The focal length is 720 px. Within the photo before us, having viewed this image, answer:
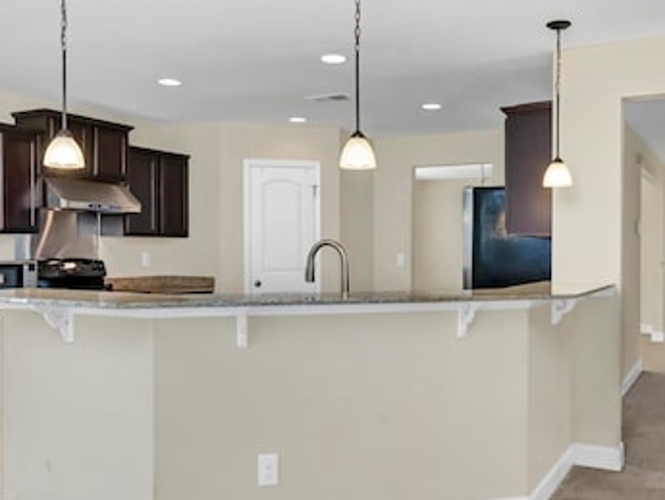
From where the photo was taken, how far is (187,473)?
279 cm

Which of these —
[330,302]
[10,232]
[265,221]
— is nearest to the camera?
[330,302]

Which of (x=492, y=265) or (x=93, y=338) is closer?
(x=93, y=338)

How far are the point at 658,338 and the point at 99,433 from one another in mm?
7733

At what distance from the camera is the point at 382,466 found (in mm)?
2996

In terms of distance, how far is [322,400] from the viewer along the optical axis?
2.94 meters

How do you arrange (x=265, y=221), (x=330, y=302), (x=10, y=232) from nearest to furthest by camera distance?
(x=330, y=302), (x=10, y=232), (x=265, y=221)

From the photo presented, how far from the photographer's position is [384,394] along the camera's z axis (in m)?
3.01

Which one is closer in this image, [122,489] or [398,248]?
[122,489]

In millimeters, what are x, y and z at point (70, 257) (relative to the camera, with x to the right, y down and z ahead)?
(-2027, 65, 5849)

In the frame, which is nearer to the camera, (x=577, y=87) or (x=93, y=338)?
(x=93, y=338)

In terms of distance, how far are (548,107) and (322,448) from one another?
2.66m

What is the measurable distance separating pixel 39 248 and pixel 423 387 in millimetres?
3699

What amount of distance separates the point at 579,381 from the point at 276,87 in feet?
9.81

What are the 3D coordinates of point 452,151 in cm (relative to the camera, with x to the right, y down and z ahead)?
(121, -99, 721)

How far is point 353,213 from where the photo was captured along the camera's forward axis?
7.26m

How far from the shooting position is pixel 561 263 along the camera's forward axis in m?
4.18

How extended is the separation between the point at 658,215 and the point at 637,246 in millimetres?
2812

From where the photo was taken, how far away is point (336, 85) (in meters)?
5.32

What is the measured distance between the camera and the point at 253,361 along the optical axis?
2.86 m

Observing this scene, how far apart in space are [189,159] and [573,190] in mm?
3939

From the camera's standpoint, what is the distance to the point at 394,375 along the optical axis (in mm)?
3013

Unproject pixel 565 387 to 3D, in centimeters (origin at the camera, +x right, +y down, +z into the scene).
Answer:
(129, 75, 386)
